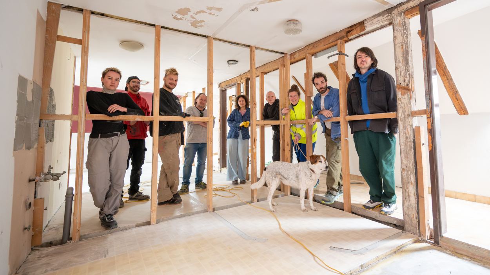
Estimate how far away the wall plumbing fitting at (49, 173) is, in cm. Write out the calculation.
Endpoints: (29, 178), (64, 174)
Real size ~ 29.1 cm
Size in the image = sqrt((64 - 29)**2 + (178 - 174)**2) = 35 px
Focal length ~ 210 px
Distance = focal length * real size / size in the image = 210 * 29.1 / 35 = 174.6 cm
